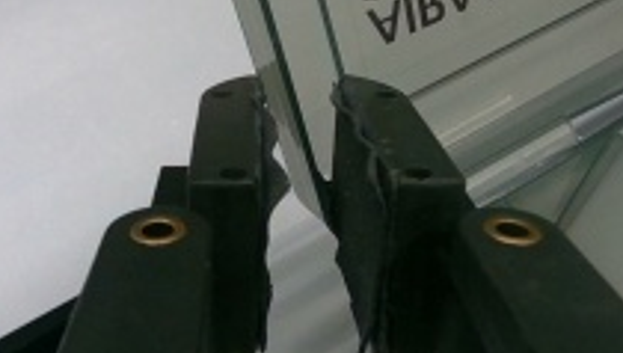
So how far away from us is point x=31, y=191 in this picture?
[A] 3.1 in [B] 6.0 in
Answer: B
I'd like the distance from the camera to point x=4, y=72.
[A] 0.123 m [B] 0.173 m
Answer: B
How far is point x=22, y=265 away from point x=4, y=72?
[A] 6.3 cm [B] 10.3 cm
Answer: A
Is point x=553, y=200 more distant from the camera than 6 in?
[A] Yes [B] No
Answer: B
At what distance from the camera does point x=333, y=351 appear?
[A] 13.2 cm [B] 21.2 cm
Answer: A
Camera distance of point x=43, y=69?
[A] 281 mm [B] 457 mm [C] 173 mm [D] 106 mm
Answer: C
